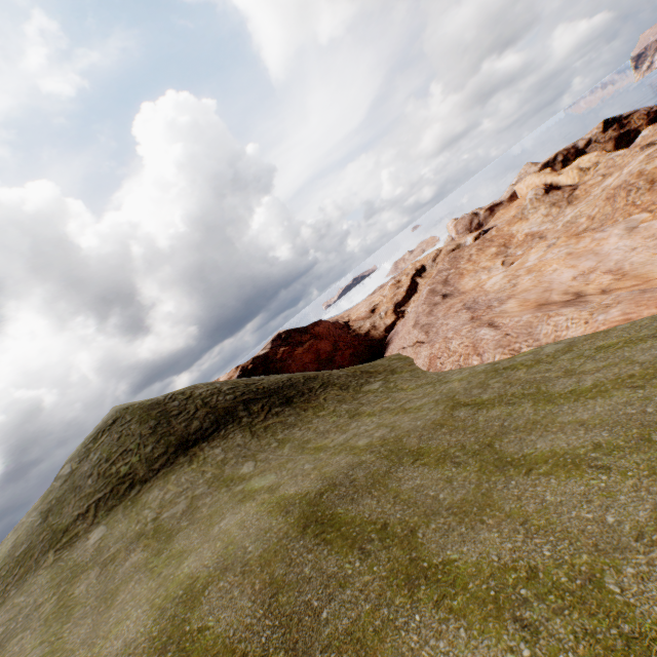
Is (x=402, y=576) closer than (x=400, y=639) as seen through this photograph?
No

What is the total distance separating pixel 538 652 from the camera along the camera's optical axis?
3.37 m

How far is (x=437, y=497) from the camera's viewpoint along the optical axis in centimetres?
693

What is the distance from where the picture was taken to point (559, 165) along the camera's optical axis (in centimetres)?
6781

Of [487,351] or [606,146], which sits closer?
[487,351]

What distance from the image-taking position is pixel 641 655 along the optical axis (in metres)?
2.93

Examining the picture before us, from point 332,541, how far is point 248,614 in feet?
6.10

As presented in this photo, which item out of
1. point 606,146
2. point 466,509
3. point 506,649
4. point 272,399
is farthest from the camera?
point 606,146

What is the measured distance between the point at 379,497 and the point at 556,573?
13.7 ft

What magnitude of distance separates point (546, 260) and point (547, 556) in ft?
72.7

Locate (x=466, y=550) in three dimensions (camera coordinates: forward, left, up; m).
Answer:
(5.24, -2.20, -3.55)

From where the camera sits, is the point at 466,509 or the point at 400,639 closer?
the point at 400,639

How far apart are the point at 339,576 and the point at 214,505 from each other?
8.61 metres

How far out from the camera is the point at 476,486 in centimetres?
674

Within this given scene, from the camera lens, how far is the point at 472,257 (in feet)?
122

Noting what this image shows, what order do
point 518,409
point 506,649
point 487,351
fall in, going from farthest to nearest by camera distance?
point 487,351 > point 518,409 > point 506,649

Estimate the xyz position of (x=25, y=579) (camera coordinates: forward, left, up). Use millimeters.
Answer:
(13891, 12827, -10613)

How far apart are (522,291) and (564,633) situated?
19.7m

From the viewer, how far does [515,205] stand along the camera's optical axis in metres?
57.2

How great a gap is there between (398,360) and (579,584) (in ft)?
70.5

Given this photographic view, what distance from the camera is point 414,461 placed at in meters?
8.85

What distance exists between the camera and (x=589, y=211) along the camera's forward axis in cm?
2647

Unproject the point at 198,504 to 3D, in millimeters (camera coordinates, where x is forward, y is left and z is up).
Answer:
(13398, 5297, -7181)
